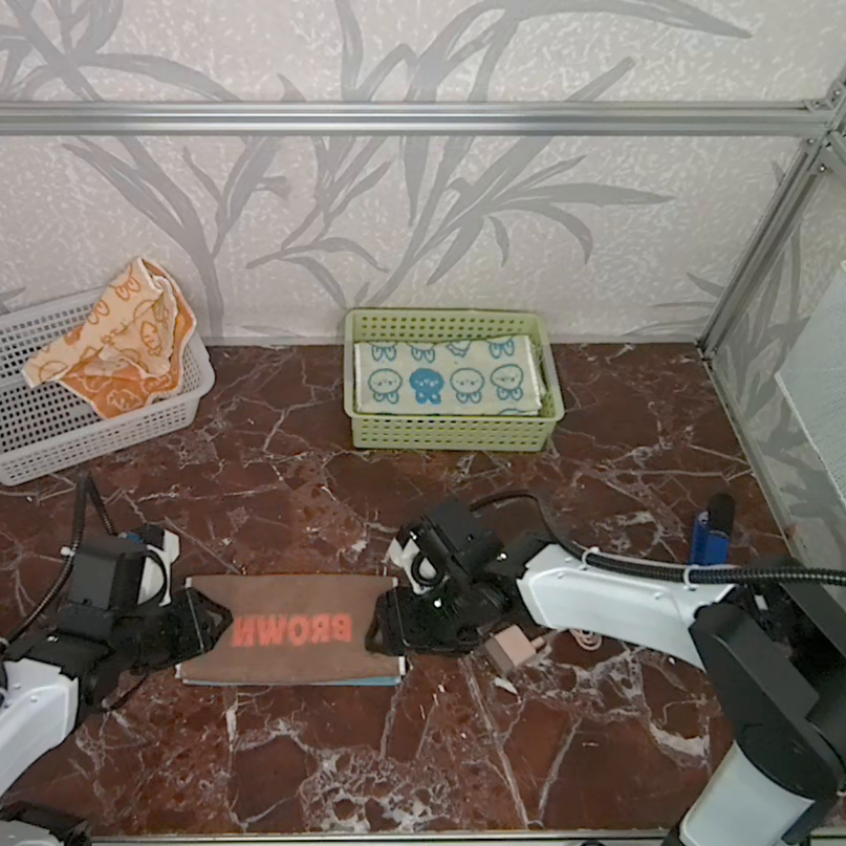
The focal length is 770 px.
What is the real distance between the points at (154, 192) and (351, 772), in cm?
78.5
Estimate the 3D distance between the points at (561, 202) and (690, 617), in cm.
73.9
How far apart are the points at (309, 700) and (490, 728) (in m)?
0.205
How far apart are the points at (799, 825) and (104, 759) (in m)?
0.652
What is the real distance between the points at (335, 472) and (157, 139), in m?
0.511
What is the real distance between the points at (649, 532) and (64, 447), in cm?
78.9
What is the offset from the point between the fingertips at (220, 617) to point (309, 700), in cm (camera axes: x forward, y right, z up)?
0.7, 10.1, -9.7
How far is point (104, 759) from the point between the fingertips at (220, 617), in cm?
19.4
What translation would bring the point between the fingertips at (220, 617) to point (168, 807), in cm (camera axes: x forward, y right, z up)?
-6.4, -4.8, -18.3
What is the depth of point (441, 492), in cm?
107.1
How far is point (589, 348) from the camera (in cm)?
125.8
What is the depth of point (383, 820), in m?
0.805
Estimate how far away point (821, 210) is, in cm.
103.9
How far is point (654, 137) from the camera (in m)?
1.024
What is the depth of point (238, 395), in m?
1.183
